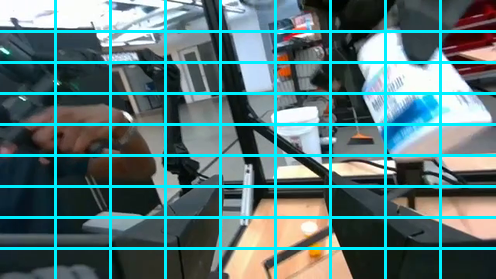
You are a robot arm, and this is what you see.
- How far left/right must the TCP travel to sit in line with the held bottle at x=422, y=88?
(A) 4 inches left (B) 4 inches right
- B
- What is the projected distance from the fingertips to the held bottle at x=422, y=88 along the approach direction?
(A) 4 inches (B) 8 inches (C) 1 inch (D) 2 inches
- D
